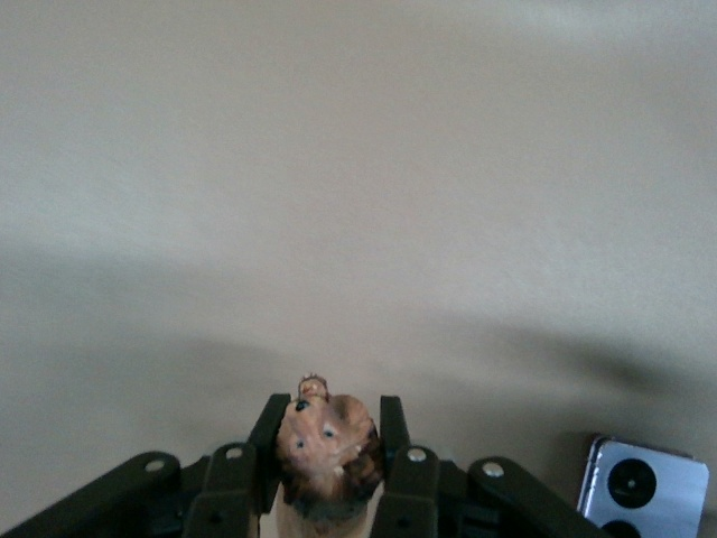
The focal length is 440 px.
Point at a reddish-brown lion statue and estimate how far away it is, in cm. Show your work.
Position in the image: (328, 447)
Opposite edges: (276, 456), (382, 456)
Apparent size = 382 - 276 = 106 px
Physical size: about 3.1 cm
Distance = focal length * physical size / apparent size = 440 * 3.1 / 106 = 12.9 cm
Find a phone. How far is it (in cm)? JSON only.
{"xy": [643, 491], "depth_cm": 27.1}
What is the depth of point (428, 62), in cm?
28.1
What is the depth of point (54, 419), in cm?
26.5
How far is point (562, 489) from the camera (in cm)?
28.2
